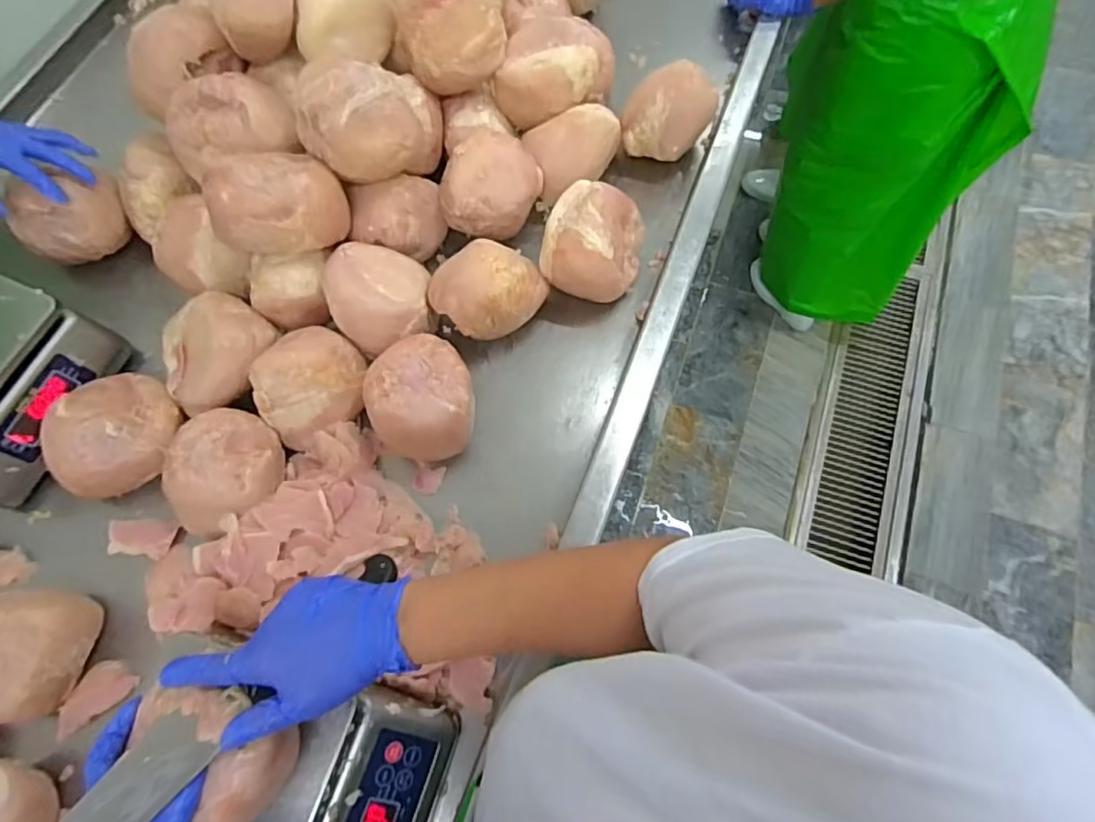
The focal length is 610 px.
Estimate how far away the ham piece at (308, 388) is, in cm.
68.4
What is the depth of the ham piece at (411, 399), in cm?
68.4
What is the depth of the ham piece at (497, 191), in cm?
76.1
